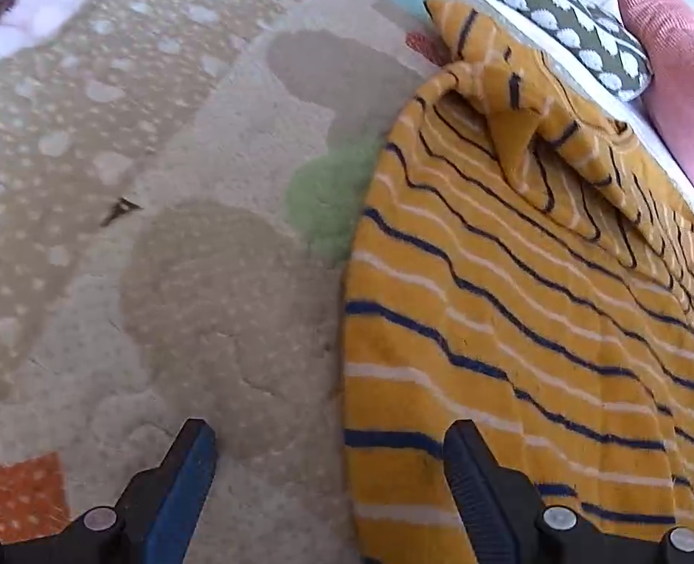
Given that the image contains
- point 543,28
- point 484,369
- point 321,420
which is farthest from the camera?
point 543,28

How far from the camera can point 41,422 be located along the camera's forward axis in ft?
0.322

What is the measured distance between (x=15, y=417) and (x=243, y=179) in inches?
4.72

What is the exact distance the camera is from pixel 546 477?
0.151 metres

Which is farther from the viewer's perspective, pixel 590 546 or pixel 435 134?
pixel 435 134

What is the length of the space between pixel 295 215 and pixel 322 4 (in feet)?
0.649

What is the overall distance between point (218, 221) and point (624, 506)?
0.220 m

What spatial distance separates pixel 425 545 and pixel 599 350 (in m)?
0.166

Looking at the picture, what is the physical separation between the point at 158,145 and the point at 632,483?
262 mm

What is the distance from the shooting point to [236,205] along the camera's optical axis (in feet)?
0.534

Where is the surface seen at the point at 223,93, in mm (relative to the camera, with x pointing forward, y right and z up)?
(193, -56, 89)

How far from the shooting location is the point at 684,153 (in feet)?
1.917

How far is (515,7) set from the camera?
0.513m

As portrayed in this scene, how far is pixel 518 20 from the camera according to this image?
0.507 m

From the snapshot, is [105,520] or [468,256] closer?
[105,520]

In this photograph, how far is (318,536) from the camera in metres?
0.120

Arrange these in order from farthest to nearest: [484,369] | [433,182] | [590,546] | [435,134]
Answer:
[435,134] > [433,182] > [484,369] > [590,546]

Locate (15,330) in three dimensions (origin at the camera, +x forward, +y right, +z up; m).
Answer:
(0.103, -0.094, -0.012)

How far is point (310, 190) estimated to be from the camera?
0.189 metres

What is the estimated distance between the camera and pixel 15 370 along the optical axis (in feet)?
0.326

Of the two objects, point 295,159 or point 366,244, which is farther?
point 295,159

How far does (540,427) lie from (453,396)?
0.171 feet

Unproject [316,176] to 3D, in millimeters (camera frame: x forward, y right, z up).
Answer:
(195, -13, 47)
